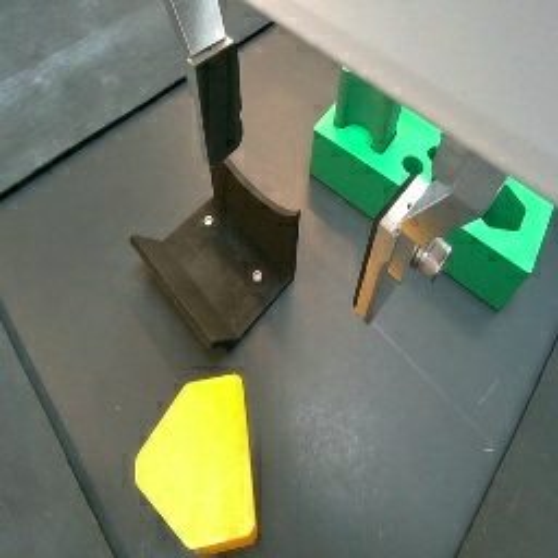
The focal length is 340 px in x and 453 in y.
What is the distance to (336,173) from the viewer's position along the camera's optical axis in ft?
1.244

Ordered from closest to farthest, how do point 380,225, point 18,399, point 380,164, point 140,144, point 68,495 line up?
1. point 380,225
2. point 68,495
3. point 18,399
4. point 380,164
5. point 140,144

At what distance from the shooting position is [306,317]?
327mm

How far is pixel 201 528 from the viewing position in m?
0.163

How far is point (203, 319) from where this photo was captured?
0.292 metres

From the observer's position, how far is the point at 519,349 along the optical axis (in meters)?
0.313

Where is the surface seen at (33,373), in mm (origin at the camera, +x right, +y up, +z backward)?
(-213, -64, -301)

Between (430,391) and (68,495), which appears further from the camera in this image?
(430,391)

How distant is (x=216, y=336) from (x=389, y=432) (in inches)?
6.11

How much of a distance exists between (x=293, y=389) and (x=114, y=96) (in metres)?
0.365

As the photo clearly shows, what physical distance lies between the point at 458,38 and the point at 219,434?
0.165 metres

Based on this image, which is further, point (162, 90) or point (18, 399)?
point (162, 90)

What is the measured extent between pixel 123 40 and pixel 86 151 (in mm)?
123

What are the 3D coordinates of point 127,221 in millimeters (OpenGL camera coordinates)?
(-161, 48, -377)

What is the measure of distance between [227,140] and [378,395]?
0.214 meters

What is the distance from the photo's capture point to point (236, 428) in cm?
18.3

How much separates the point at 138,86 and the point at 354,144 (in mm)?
296

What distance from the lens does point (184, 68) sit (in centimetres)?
48.4

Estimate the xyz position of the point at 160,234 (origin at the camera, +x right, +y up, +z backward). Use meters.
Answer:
(-0.122, 0.036, -0.369)

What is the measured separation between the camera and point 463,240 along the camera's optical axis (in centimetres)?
31.6

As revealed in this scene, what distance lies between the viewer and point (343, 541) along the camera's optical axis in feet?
0.813

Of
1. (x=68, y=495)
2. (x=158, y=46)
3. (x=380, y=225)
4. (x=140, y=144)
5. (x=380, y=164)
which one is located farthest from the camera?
(x=158, y=46)

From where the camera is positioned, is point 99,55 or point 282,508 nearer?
point 282,508
